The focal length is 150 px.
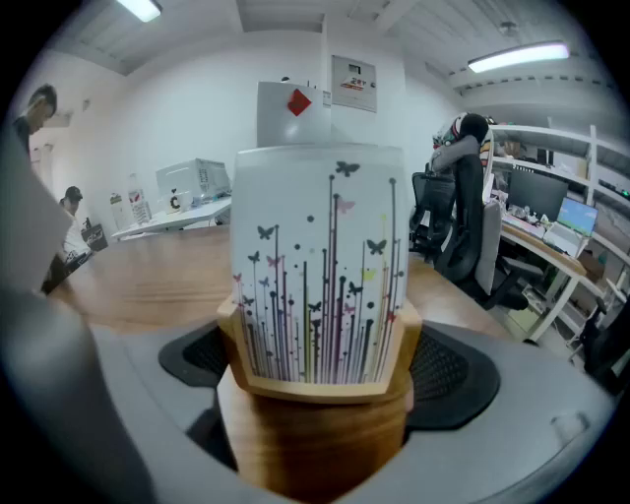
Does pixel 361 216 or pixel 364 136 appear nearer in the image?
pixel 361 216

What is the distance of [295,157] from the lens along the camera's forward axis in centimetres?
7.6

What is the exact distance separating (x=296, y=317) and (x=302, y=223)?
54 millimetres

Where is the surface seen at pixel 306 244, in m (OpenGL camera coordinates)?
(-0.005, 0.003, -0.079)

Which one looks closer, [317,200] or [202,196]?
[317,200]

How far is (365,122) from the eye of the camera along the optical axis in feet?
4.035

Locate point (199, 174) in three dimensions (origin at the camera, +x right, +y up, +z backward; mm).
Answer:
(-673, 436, -671)

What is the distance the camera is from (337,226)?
0.252 feet

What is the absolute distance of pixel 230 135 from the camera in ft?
3.819

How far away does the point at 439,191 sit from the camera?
3.837 ft

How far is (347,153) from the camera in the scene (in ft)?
0.246

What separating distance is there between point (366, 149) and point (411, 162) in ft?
7.119

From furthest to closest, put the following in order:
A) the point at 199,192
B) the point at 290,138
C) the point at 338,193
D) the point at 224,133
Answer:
the point at 224,133, the point at 290,138, the point at 199,192, the point at 338,193

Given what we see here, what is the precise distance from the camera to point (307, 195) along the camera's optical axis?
0.252ft

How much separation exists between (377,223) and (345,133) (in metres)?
1.678

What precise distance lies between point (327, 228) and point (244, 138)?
1758 mm

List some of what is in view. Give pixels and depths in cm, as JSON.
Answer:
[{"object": "card holder", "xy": [316, 294], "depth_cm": 8.0}]

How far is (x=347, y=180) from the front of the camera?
0.248ft
